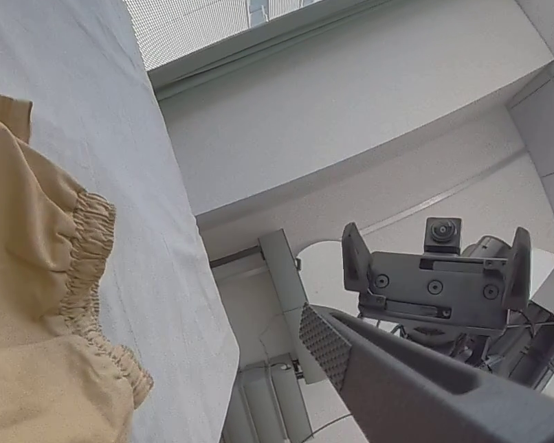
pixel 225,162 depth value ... 2.00 meters
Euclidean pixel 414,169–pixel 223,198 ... 1.59 meters
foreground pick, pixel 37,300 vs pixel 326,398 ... pixel 37,300
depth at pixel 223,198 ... 2.00 meters
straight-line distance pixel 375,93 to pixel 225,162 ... 0.97 meters
